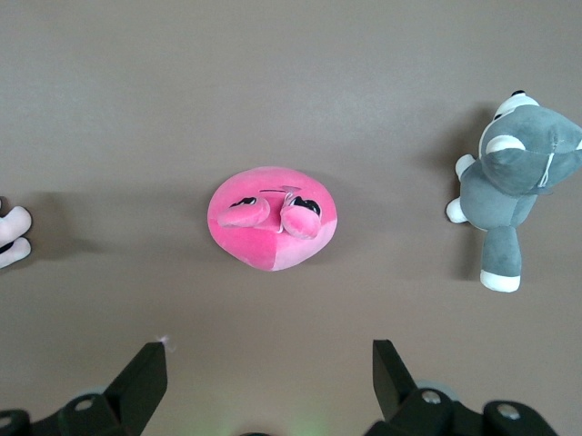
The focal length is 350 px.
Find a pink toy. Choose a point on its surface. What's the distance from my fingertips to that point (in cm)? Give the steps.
Where the fingertips would meet: pixel (270, 347), depth ≈ 16.4 cm
Pink toy: pixel (271, 213), depth ≈ 42.8 cm
Ahead = object depth - fingertip depth = 42.8 - 16.4 = 26.4 cm
Right of the fingertips ≈ -1.6 cm
Down from the fingertips ≈ -6.6 cm
Straight-line distance = √(ahead² + right² + down²) = √(26.4² + (-1.6)² + (-6.6)²) = 27.3 cm
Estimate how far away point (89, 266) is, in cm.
61.9
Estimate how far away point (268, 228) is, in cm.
43.4
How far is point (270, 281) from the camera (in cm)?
61.8
